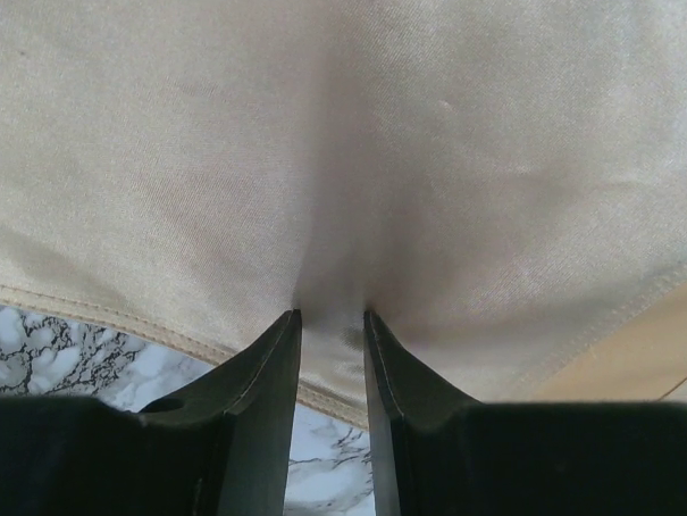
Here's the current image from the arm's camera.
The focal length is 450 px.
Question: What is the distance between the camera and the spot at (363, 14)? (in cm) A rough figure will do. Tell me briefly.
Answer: The camera sees the spot at (363, 14) at a depth of 10 cm.

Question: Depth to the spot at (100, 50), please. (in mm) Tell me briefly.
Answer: In camera coordinates, the spot at (100, 50) has a depth of 113 mm.

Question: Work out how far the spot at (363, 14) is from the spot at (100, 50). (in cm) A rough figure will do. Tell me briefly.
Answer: A string stretched from the spot at (363, 14) to the spot at (100, 50) would measure 7 cm.

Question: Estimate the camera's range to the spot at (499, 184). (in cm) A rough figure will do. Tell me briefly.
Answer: From the lens, the spot at (499, 184) is about 12 cm away.

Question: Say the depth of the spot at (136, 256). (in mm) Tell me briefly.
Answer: The z-distance from the camera to the spot at (136, 256) is 146 mm.

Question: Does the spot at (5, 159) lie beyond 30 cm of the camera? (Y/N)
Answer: N

